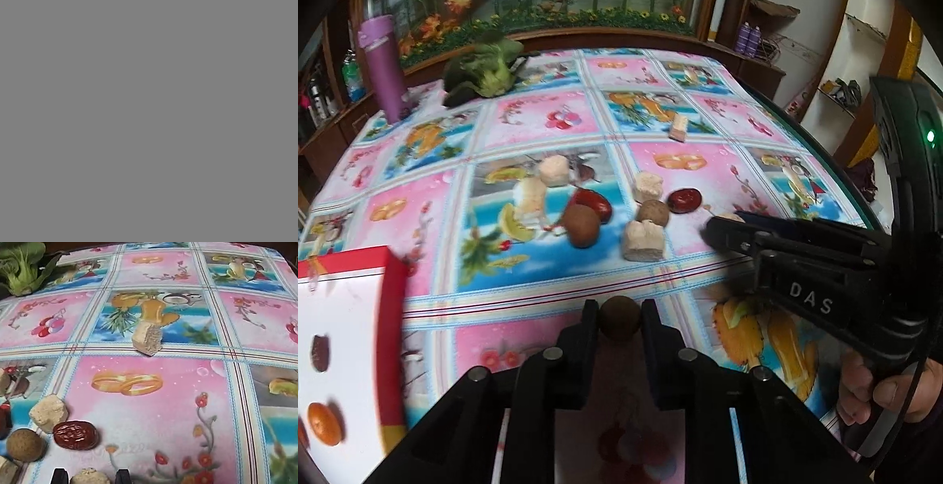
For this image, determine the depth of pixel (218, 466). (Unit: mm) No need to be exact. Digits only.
129
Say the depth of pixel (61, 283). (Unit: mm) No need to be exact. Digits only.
368
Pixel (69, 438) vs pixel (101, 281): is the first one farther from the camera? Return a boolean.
False
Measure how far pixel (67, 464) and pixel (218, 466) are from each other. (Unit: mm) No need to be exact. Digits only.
91
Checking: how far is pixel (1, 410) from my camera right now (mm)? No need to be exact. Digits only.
151
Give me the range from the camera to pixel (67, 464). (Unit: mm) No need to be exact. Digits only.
130
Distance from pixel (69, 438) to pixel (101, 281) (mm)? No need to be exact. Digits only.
279
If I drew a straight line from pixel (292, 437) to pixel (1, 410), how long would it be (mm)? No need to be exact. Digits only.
210
